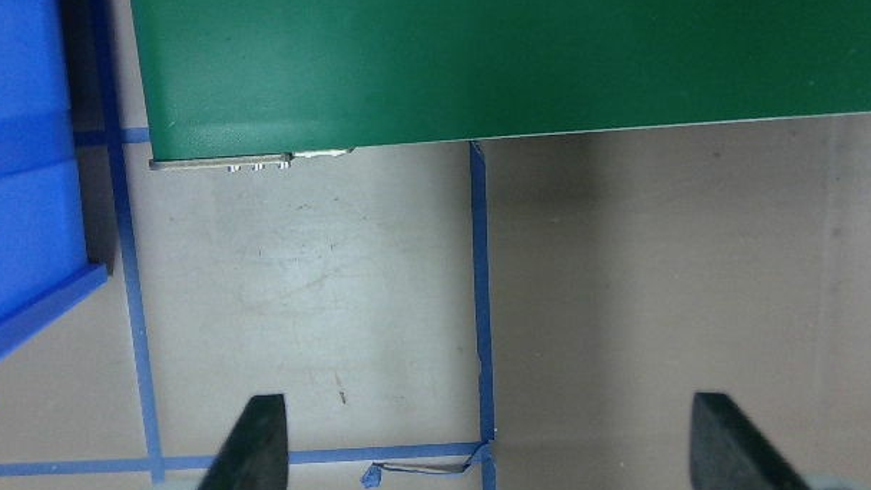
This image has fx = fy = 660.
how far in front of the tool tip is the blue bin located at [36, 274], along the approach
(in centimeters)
22.0

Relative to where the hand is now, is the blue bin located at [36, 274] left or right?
left

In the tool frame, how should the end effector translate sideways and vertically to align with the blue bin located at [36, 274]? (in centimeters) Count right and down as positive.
[-24.8, 2.7]

